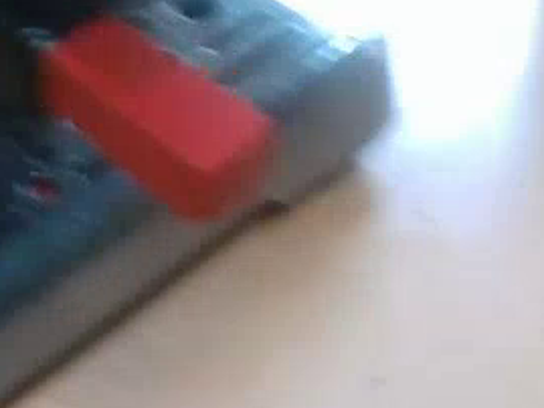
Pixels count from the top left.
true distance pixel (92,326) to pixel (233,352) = 53 mm
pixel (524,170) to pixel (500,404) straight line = 119 mm
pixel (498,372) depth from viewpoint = 436 mm
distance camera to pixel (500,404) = 427 mm
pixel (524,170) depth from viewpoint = 509 mm
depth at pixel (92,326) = 405 mm
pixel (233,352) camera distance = 428 mm
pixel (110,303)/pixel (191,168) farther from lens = pixel (110,303)
